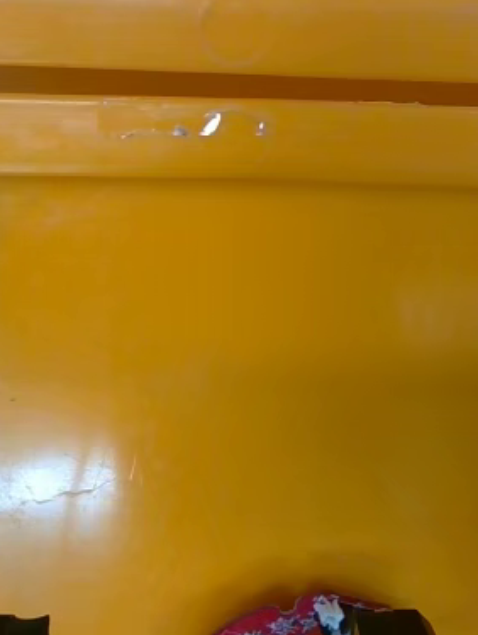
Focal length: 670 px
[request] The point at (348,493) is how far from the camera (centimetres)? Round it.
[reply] 24 centimeters
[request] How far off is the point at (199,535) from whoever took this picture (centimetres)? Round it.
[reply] 24 centimeters
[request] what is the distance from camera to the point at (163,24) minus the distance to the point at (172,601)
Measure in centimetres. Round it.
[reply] -14 centimeters
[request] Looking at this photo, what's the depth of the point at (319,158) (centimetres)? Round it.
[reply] 13 centimeters
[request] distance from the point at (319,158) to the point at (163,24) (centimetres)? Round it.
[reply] 4 centimeters
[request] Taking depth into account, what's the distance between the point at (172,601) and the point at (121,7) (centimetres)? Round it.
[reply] 22 centimeters
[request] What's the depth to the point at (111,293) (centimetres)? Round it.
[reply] 20 centimeters
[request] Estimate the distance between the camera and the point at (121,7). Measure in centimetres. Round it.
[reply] 11 centimeters
